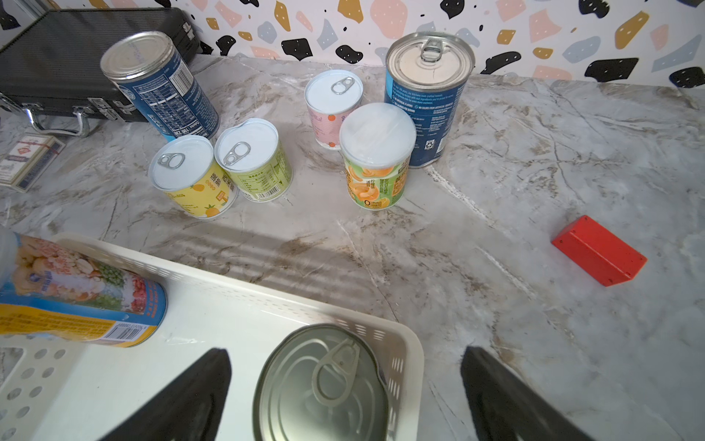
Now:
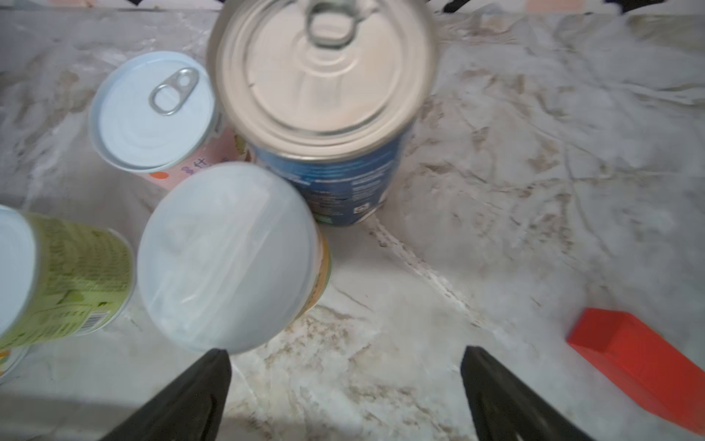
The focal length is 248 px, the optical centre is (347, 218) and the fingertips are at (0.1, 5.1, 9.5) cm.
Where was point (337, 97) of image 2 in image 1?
[432, 74]
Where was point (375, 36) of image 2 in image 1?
[449, 59]
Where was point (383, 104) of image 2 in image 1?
[450, 77]
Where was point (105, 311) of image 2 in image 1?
[279, 188]
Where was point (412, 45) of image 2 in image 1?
[464, 62]
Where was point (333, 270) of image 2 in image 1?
[405, 188]
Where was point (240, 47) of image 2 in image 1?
[396, 58]
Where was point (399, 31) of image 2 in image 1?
[459, 58]
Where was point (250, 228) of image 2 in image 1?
[389, 122]
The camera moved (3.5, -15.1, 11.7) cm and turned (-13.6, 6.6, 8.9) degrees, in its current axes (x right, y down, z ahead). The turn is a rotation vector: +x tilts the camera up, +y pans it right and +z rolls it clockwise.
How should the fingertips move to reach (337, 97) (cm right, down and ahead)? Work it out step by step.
Same point in image 1: (432, 74)
Lens distortion: small, but non-square pixels can throw off triangulation
Depth by eye ≈ 9.1 cm
Right of the camera ≈ -0.3 cm
Down from the camera ≈ -4.2 cm
Offset = (right, down, depth) - fingertips = (-0.3, -4.2, 9.1) - (0.1, 5.1, 9.5) = (-0.4, -9.3, -0.4) cm
Between the fingers? no
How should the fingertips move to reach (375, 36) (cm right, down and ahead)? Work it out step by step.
Same point in image 1: (449, 59)
Lens distortion: small, but non-square pixels can throw off triangulation
Depth by eye ≈ 9.7 cm
Right of the camera ≈ 1.1 cm
Down from the camera ≈ -6.6 cm
Offset = (right, down, depth) - fingertips = (1.1, -6.6, 9.7) - (0.1, 5.1, 9.5) = (1.0, -11.7, 0.2) cm
Between the fingers? no
